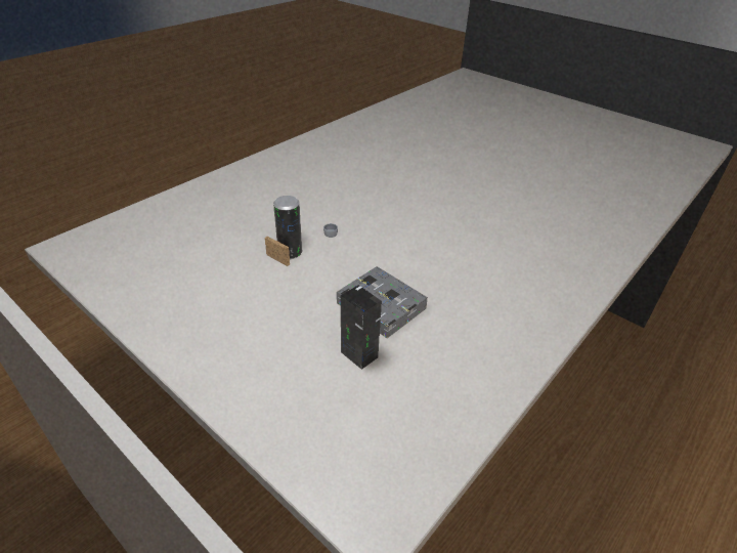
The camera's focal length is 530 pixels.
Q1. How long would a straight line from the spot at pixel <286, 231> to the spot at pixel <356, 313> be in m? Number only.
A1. 0.332

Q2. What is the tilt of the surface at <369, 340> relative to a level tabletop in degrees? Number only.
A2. 90

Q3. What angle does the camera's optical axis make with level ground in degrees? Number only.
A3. 40

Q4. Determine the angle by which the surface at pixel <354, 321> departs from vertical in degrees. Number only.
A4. 0

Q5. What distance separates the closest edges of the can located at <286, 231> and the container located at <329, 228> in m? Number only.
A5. 0.072

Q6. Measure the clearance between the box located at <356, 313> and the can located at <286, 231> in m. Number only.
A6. 0.277

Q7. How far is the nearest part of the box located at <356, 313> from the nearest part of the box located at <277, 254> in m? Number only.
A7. 0.263

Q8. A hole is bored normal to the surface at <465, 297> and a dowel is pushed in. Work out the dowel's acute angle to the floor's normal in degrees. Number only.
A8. 0

